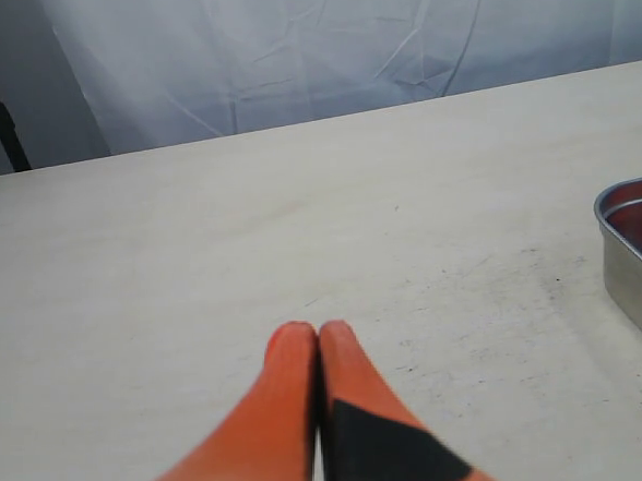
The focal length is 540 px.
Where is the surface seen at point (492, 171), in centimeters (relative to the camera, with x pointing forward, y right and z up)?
(51.2, 16.3, 6.5)

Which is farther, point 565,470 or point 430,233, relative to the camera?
point 430,233

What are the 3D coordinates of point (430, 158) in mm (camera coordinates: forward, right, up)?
(554, 113, 84)

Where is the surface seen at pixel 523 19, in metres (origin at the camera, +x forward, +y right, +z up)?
(0.694, 0.261, 0.286)

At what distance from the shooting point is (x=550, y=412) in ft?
0.98

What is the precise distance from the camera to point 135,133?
0.76 metres

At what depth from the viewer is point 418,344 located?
0.35m

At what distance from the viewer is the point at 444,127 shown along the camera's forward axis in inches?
24.03

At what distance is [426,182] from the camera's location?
0.52 m

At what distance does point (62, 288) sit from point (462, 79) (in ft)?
1.84

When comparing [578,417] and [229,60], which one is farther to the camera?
[229,60]

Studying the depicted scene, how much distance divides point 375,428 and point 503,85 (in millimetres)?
753

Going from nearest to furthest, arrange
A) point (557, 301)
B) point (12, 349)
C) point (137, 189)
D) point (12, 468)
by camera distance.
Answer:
point (12, 468) < point (557, 301) < point (12, 349) < point (137, 189)

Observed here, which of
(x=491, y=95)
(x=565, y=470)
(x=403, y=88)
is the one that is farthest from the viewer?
(x=403, y=88)

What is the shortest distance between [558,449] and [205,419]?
197 millimetres

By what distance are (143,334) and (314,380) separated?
33.4 centimetres

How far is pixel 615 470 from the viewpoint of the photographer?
0.27 m

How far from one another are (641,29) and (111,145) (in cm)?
73.6

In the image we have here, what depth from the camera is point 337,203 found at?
1.673 ft

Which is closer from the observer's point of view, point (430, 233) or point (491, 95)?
point (430, 233)

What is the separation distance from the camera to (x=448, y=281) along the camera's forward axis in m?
0.40

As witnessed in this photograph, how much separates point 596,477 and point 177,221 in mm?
401

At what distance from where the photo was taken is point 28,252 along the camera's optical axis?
52.6cm
